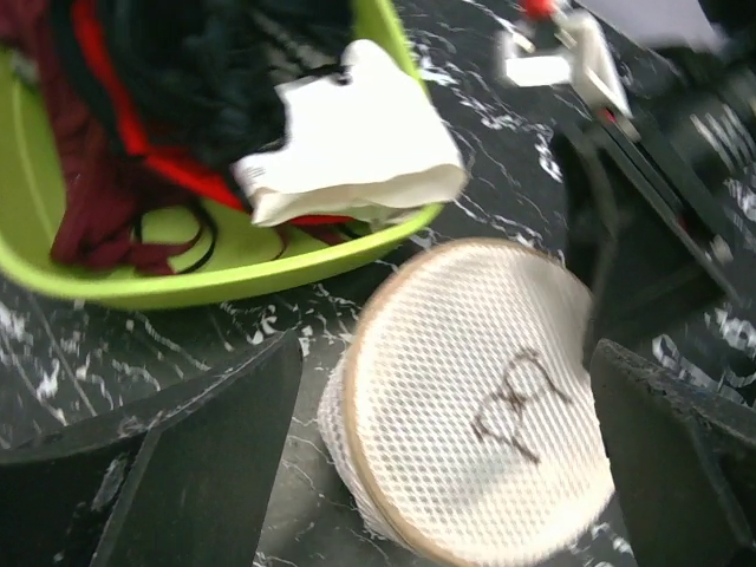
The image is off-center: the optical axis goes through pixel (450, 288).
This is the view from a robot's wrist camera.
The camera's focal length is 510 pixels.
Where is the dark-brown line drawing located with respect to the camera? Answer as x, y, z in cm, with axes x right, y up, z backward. 3.4, -5.8, -26.2
